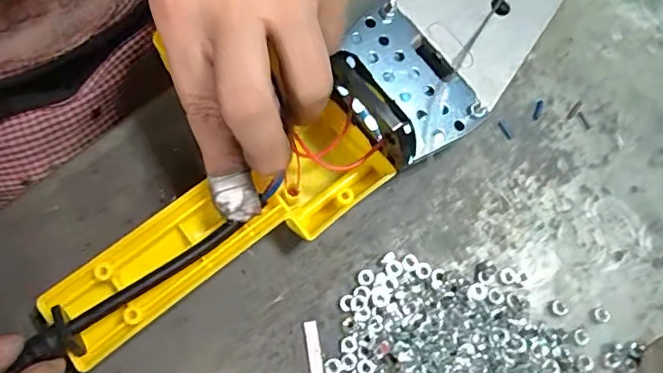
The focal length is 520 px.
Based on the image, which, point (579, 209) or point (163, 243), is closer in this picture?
point (163, 243)

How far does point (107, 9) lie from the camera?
27.8 centimetres

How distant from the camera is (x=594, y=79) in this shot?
0.271 meters

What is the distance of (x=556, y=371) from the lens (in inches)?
8.99

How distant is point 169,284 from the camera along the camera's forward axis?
0.666ft

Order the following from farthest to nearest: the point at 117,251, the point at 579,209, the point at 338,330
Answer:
the point at 579,209 > the point at 338,330 > the point at 117,251

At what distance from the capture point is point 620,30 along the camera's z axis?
0.284 m

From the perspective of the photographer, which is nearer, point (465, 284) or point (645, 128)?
point (465, 284)

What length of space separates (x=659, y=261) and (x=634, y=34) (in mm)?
121

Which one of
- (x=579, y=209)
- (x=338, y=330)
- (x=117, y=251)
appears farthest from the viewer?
(x=579, y=209)

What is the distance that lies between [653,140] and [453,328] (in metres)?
0.147

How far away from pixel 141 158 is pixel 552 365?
0.660ft

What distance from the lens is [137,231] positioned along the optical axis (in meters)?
0.205

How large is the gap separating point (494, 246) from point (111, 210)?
17.6cm

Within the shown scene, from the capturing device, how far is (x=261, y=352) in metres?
0.221

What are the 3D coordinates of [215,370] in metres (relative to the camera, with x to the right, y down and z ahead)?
(-0.049, 0.076, 0.216)

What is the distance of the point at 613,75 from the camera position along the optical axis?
0.905ft

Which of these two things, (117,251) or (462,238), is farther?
(462,238)

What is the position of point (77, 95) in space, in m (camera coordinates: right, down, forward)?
(-0.159, -0.057, 0.314)

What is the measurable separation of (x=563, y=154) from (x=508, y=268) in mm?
66

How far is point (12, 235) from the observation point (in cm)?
22.1

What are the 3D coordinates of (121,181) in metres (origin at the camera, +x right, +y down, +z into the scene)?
(-0.096, -0.003, 0.231)

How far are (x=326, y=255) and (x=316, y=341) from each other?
37 millimetres
